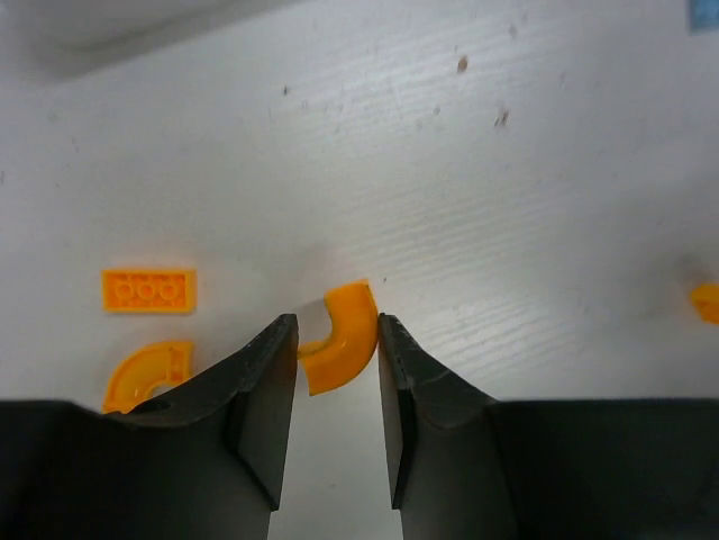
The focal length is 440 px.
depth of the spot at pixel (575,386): 19.6 cm.
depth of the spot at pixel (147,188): 16.7 cm.
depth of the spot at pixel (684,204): 19.1 cm.
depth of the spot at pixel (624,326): 19.5 cm.
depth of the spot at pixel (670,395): 20.2 cm.
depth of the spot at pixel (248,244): 17.4 cm.
